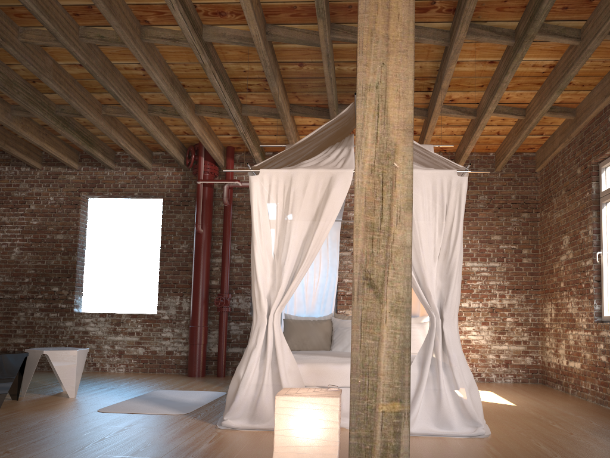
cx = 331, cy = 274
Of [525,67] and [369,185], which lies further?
[525,67]

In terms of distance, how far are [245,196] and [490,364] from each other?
4.39m

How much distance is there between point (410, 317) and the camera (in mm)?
2516

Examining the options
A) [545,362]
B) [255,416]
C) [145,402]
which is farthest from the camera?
[545,362]

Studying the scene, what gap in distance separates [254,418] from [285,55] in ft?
11.7

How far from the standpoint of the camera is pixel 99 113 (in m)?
6.46

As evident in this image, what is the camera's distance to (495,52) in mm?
5167

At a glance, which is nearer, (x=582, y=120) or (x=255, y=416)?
(x=255, y=416)

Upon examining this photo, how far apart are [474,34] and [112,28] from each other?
3346 millimetres

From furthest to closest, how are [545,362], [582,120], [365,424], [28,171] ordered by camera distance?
1. [28,171]
2. [545,362]
3. [582,120]
4. [365,424]

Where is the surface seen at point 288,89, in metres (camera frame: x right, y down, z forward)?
(-0.50, -2.12, 6.03)

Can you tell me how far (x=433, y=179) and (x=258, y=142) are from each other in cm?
384

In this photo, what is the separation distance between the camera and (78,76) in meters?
5.83

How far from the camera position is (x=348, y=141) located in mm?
4908

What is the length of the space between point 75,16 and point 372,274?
4.09 meters

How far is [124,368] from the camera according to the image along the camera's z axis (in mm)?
7850

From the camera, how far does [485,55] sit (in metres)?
5.22

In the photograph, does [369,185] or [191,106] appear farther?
[191,106]

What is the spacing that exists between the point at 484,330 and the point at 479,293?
1.76 feet

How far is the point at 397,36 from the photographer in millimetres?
2639

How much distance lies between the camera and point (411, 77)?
2616 millimetres

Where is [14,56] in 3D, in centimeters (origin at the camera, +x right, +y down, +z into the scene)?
(-300, -205, 497)

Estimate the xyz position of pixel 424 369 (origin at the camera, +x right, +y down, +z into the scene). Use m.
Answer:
(0.74, 0.75, 4.15)
